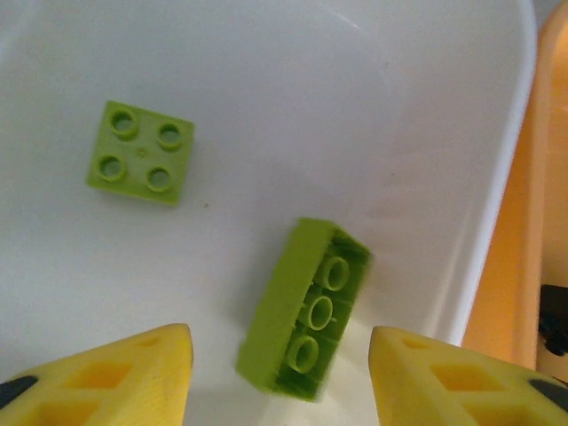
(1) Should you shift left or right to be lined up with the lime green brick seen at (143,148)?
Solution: left
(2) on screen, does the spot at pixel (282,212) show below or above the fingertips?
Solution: above
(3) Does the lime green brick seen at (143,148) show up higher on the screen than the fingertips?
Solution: yes
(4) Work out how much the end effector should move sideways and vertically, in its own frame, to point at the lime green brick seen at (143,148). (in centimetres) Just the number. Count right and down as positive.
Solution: (-4.9, -3.9)
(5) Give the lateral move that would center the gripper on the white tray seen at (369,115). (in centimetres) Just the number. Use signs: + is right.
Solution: 4.2
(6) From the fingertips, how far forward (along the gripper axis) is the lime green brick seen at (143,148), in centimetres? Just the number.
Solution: 5.1
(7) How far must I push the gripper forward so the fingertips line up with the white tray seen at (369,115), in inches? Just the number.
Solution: 4.0
